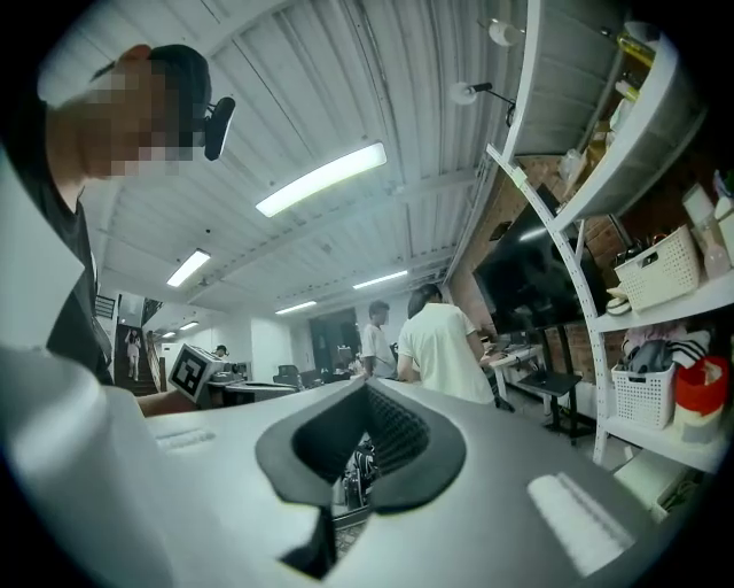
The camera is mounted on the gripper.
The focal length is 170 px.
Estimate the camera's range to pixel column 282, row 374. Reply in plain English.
2.33 metres from the camera.
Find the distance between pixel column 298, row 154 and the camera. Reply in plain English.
Depth: 1.29 metres.
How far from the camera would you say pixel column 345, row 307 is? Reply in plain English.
About 4.62 metres.
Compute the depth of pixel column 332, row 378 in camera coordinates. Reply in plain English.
2.59 metres.
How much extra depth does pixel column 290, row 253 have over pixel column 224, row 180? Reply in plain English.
Looks like 1.44 metres.
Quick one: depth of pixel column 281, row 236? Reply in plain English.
Somewhere near 2.23 metres.
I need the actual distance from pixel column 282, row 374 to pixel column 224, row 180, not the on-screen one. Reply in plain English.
2.59 metres or so.
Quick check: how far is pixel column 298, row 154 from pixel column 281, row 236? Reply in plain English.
My estimate is 1.20 metres.
